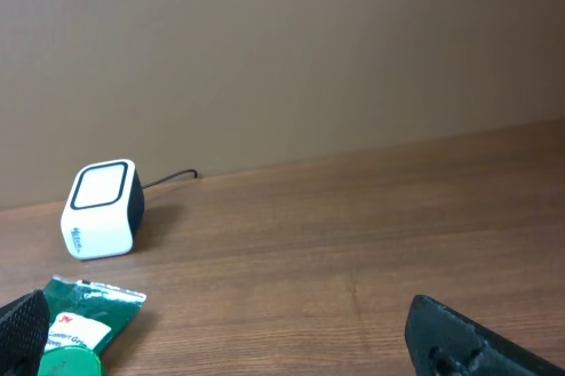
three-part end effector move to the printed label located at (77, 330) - 13.4 centimeters to the left, 18.8 centimeters down, 16.7 centimeters forward.
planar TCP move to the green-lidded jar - 9.8 centimeters to the left, 12.9 centimeters down.
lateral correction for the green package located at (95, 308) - Left.
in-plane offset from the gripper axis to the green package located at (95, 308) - 12.8 centimeters to the left, 19.2 centimeters down.
